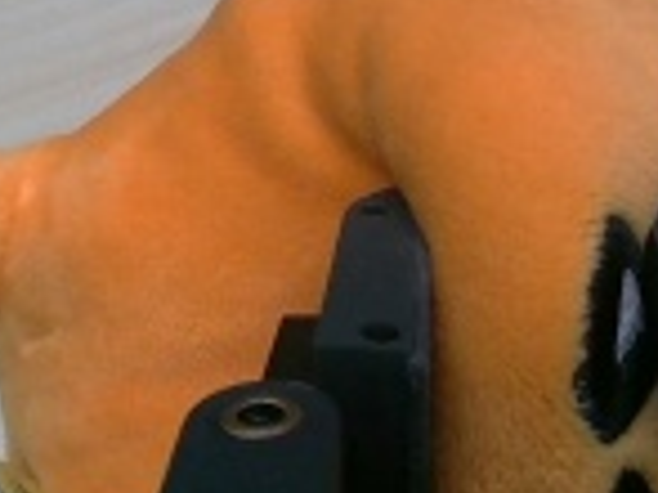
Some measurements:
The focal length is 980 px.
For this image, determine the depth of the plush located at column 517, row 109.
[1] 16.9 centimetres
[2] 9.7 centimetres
[2]
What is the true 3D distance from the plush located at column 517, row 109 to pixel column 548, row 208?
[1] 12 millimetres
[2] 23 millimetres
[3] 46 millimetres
[1]
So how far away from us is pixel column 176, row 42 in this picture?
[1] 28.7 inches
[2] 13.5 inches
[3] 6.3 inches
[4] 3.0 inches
[2]
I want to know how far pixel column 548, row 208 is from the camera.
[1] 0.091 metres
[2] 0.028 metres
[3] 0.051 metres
[1]
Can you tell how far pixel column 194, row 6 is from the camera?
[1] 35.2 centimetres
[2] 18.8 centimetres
[1]
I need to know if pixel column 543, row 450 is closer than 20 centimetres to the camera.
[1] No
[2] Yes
[2]
